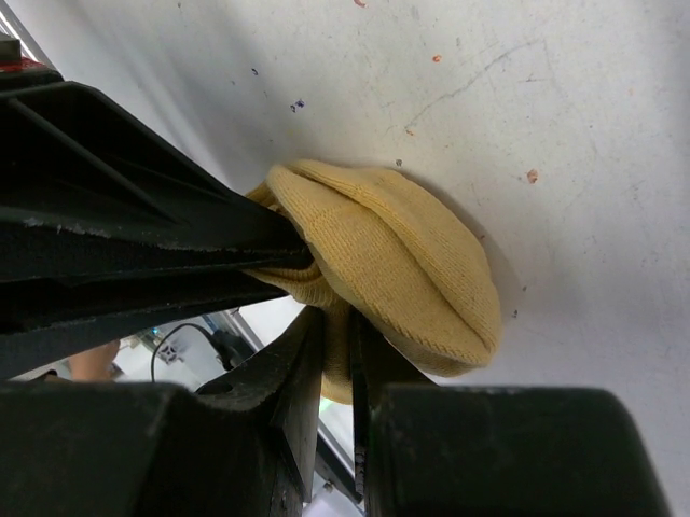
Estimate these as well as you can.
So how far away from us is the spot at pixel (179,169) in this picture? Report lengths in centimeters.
Its depth is about 11.8cm.
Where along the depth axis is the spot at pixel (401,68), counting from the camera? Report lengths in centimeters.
I'd estimate 8.3cm.
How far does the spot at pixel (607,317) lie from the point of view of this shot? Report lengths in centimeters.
It's about 8.7cm away.
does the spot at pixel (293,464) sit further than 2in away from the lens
Yes
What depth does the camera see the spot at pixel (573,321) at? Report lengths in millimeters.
Roughly 94mm.
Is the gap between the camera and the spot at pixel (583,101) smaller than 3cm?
No
